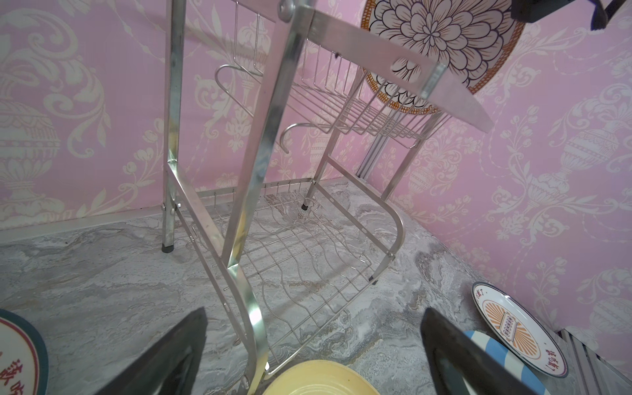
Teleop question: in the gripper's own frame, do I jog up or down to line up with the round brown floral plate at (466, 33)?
Shift up.
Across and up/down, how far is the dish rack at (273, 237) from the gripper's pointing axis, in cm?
It's 8.2 cm left and 19.1 cm down.
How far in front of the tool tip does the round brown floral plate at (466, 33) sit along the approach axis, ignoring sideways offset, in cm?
Roughly 28.2 cm ahead of the tips.
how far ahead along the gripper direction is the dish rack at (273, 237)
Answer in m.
Roughly 0.305 m.
